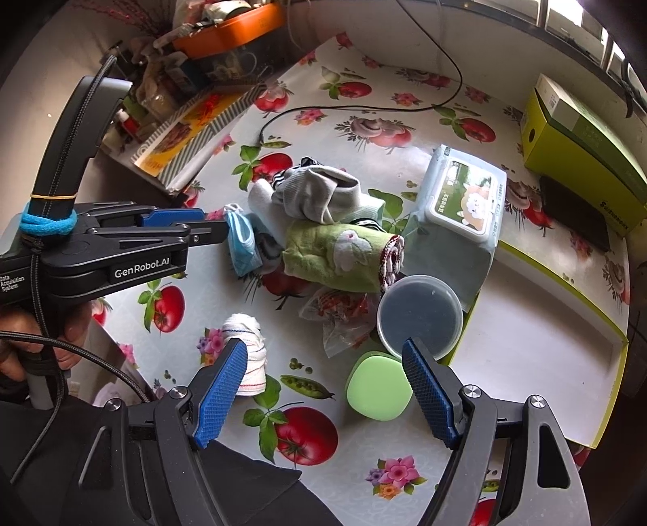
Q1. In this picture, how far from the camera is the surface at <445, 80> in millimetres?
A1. Approx. 361 millimeters.

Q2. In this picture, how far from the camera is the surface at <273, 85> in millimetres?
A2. Approx. 371 millimeters.

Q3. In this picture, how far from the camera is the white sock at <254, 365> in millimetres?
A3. Approx. 220 millimeters.

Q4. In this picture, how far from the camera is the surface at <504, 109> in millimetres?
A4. Approx. 319 millimeters.

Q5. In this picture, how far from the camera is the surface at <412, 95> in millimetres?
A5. Approx. 363 millimeters.

